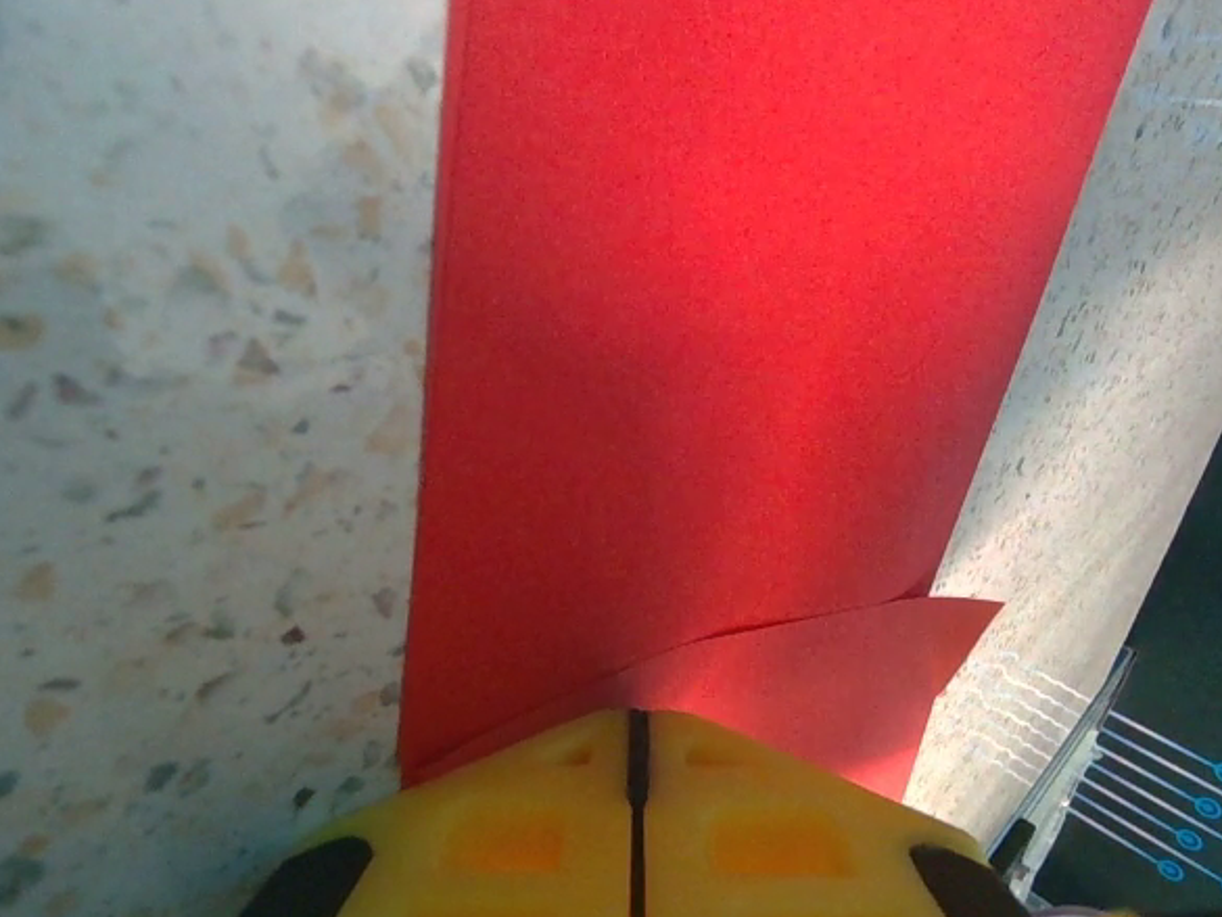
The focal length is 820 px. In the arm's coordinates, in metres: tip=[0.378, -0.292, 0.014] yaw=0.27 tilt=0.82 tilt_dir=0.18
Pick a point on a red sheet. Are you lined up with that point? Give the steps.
Red sheet: pixel (759, 193)
Going straight down, the gripper lands at: (618, 737)
Error right in the picture ≈ 0.018 m
Error up in the picture ≈ 0.059 m
Picture right, in the arm's axes = (cos(yaw), sin(yaw)) = (cos(0.27), sin(0.27)) = (0.964, 0.267)
Picture up, in the arm's axes = (-sin(yaw), cos(yaw)) = (-0.267, 0.964)
Move = error right × picture right + error up × picture up = 0.018 × (0.964, 0.267) + 0.059 × (-0.267, 0.964) = (0.002, 0.062) m
Target = tip + move = (0.378, -0.292) + (0.002, 0.062) = (0.380, -0.230) m
Distance to move = √(0.002² + 0.062²) = 0.062 m
Lined up (within 0.02 m)? 0.062 ≥ 0.02, so no
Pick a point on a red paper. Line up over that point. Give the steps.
Red paper: pixel (838, 690)
Going straight down, the gripper lands at: (618, 737)
Error right in the picture ≈ 0.054 m
Error up in the picture ≈ -0.034 m (measured in the arm's xy plane; from this camera angle, the point appears above the landing spot)
Picture right, in the arm's axes = (cos(yaw), sin(yaw)) = (cos(0.27), sin(0.27)) = (0.964, 0.267)
Picture up, in the arm's axes = (-sin(yaw), cos(yaw)) = (-0.267, 0.964)
Move = error right × picture right + error up × picture up = 0.054 × (0.964, 0.267) + (-0.034) × (-0.267, 0.964) = (0.061, -0.018) m
Target = tip + move = (0.378, -0.292) + (0.061, -0.018) = (0.439, -0.310) m
Distance to move = √(0.061² + (-0.018)²) = 0.064 m
Lined up already (within 0.02 m)? 0.064 ≥ 0.02, so no
